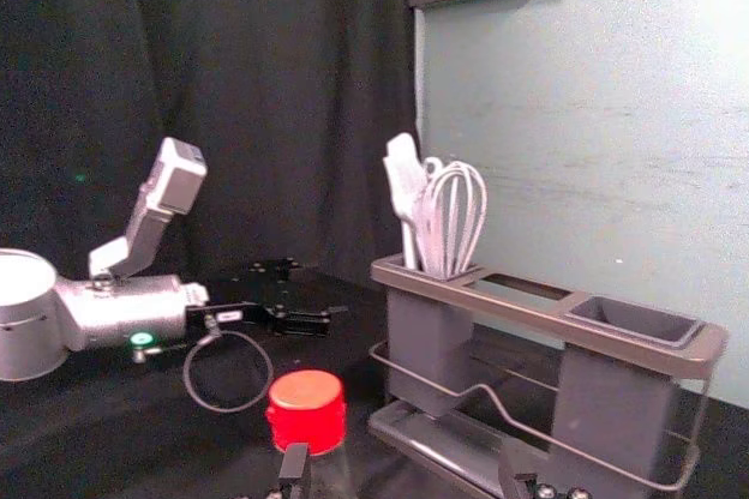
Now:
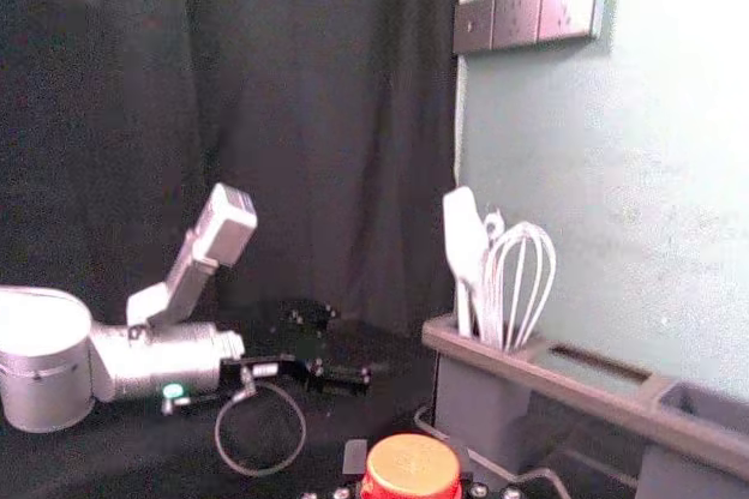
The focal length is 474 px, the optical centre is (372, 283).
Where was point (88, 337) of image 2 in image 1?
[53, 290]
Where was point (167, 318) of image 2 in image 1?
[128, 267]
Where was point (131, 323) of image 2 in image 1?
[94, 274]
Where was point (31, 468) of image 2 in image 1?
[14, 422]
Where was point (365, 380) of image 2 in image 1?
[324, 321]
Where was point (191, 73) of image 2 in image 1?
[142, 34]
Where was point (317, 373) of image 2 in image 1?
[278, 316]
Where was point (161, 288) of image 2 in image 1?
[121, 241]
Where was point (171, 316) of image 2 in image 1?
[131, 265]
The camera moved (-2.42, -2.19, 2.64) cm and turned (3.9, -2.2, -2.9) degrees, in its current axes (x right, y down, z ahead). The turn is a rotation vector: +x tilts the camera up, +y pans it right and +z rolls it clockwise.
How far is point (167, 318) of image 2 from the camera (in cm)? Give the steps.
Same point in image 1: (128, 267)
Lens distortion: small
With the camera's turn undone = (128, 267) rotated by (-3.9, 2.2, 2.9) degrees = (151, 288)
Disparity in y = 288 − 318 = -30 px
Pixels from centre = 288 − 283 = 5 px
Depth = (focal length × move down − pixels from centre × move ahead) / disparity = (474 × (-2.19) − 5 × 2.64) / (-30) = (-1038.06 − 13.2) / (-30) = -1051.26 / (-30) = 35.0 cm
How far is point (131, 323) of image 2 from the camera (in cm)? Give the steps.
Same point in image 1: (94, 274)
Lens distortion: small
With the camera's turn undone = (94, 274) rotated by (-3.9, 2.2, 2.9) degrees = (118, 293)
Disparity in y = 293 − 323 = -30 px
Pixels from centre = 293 − 283 = 10 px
Depth = (focal length × move down − pixels from centre × move ahead) / disparity = (474 × (-2.19) − 10 × 2.64) / (-30) = (-1038.06 − 26.4) / (-30) = -1064.46 / (-30) = 35.5 cm
